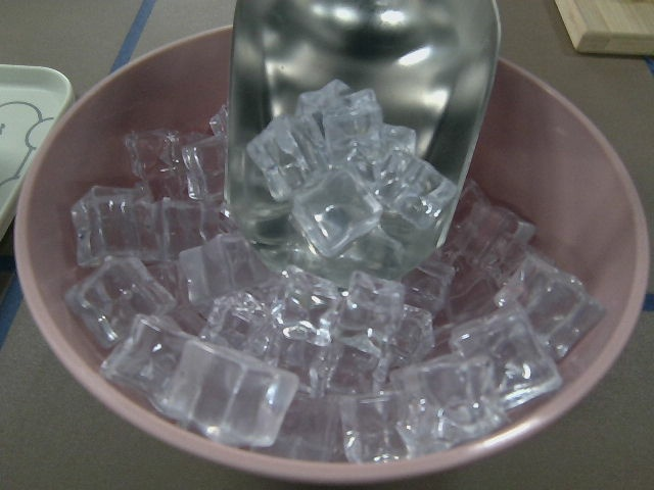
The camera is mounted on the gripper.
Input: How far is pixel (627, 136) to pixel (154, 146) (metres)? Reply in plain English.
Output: roughly 0.30 metres
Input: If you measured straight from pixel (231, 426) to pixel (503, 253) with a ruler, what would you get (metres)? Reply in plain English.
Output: They're about 0.13 metres apart.
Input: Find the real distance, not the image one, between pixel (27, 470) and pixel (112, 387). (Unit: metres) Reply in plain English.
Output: The distance is about 0.12 metres.
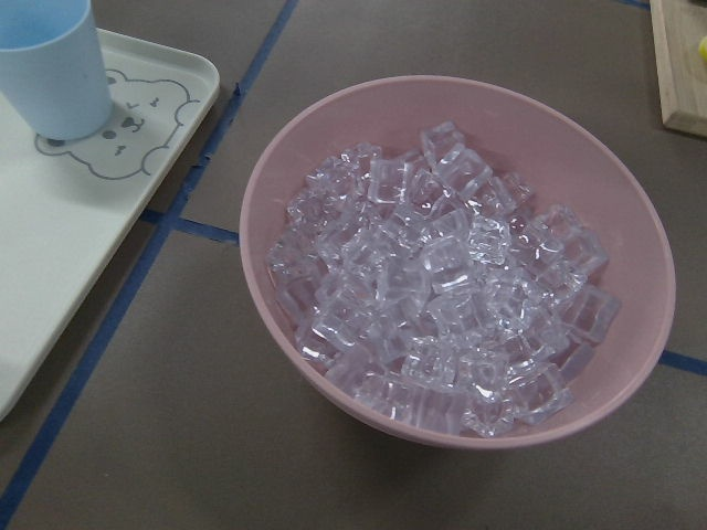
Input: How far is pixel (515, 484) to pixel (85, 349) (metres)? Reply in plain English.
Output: roughly 0.25 metres
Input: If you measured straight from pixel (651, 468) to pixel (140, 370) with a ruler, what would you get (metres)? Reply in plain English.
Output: They're about 0.29 metres apart.
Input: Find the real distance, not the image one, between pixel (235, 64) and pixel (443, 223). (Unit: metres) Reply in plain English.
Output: The distance is about 0.24 metres.
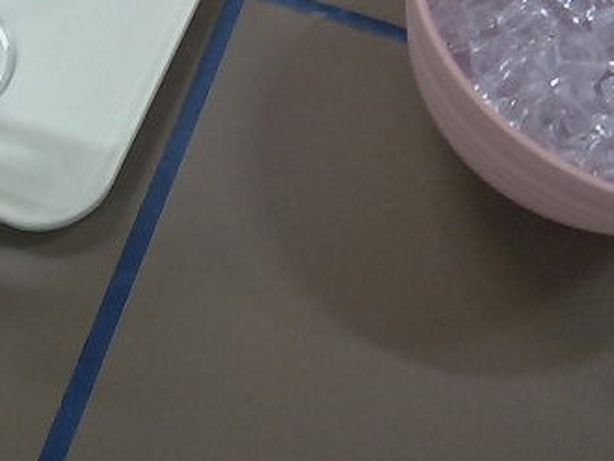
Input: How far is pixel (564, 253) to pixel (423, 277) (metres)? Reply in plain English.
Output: roughly 0.07 metres
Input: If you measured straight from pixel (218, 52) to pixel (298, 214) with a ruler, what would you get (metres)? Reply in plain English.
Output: They're about 0.09 metres apart.
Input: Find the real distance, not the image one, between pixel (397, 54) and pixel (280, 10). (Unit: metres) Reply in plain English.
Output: The distance is about 0.06 metres.
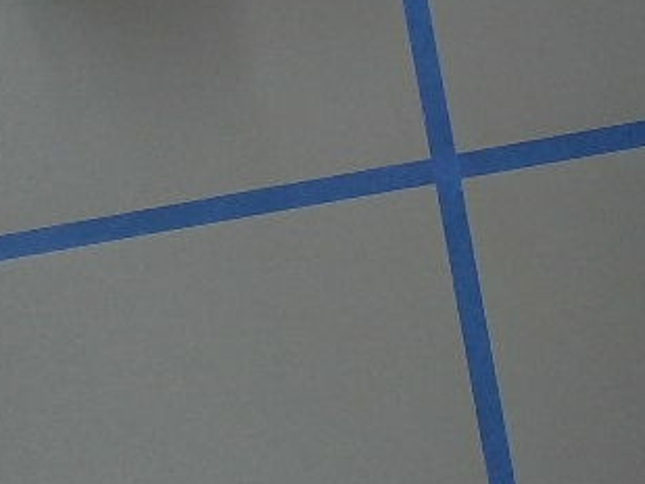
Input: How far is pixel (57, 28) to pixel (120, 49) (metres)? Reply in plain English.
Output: roughly 0.03 metres
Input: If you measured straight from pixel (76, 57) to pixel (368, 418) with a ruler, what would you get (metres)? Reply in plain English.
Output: They're about 0.18 metres apart.
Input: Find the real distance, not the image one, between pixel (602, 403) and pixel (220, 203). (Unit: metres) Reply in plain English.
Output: The distance is about 0.17 metres.
